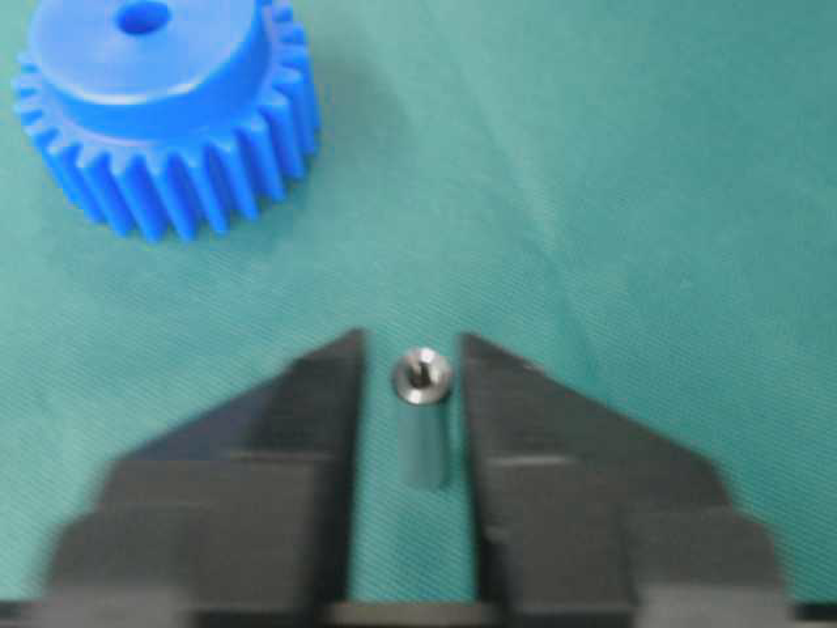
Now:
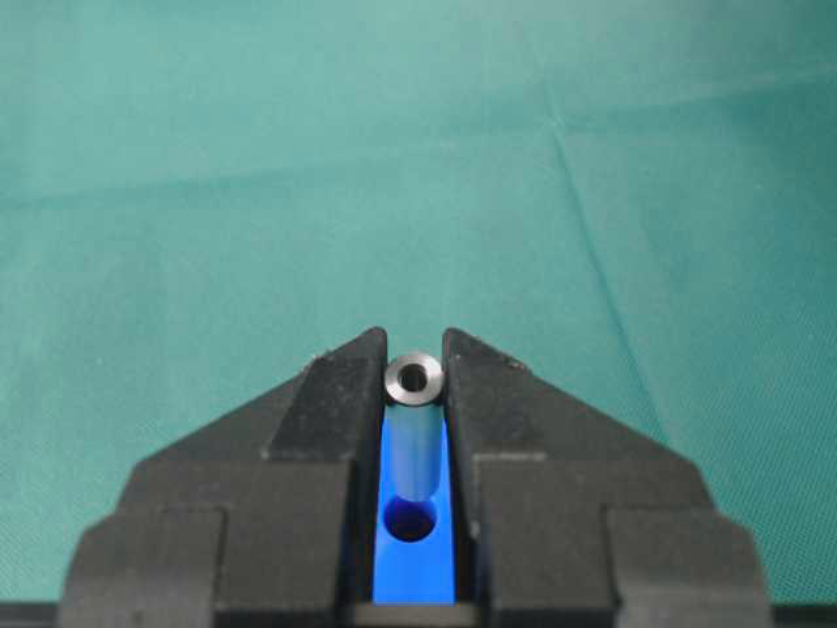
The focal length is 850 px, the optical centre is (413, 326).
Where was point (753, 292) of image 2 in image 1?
out of view
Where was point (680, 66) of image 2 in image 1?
out of view
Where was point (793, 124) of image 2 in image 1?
out of view
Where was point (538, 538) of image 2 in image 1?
on the gripper
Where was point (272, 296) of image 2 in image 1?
out of view
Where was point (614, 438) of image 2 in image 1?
on the gripper
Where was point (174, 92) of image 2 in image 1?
out of view
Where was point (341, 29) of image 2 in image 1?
out of view
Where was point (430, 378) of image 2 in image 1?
moved
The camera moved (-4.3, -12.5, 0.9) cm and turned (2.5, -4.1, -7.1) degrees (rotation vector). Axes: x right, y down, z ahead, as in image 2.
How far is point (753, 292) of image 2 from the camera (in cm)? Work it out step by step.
Same point in image 1: out of view, so can't triangulate
Estimated depth ≈ 30.2 cm
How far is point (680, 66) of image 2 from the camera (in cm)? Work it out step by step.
Same point in image 1: out of view, so can't triangulate
Estimated depth ≈ 36.5 cm
